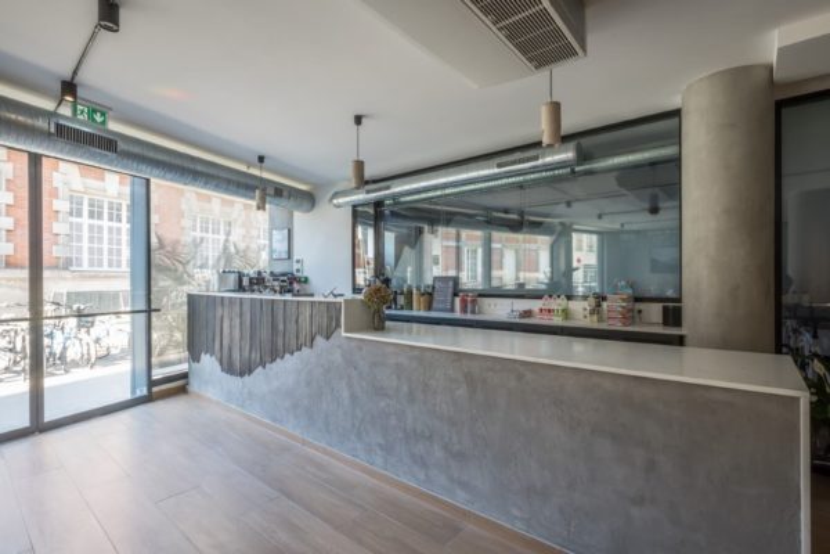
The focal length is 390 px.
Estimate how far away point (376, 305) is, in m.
2.885
